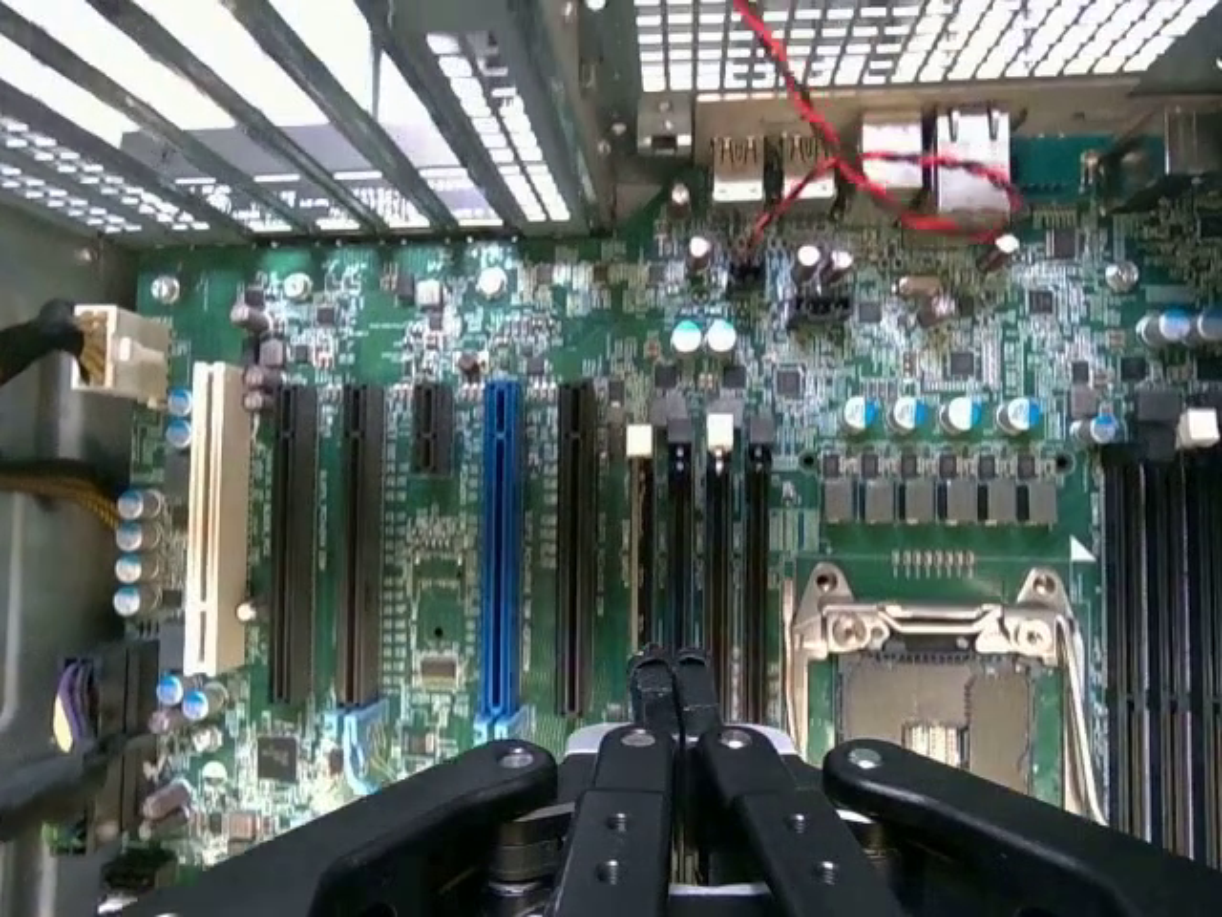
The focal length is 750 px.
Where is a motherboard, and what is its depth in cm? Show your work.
Position in the image: (447, 476)
Opposite edges: (121, 528), (1141, 477)
Apparent span = √((1141 − 121)² + (528 − 477)²) = 1021 px
Physical span ≈ 27.9 cm
Distance = focal length × physical span ÷ apparent span = 750 × 27.9 ÷ 1021 = 20.5 cm
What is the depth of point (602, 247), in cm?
21.2
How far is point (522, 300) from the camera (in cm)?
21.4
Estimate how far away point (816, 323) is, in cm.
20.4
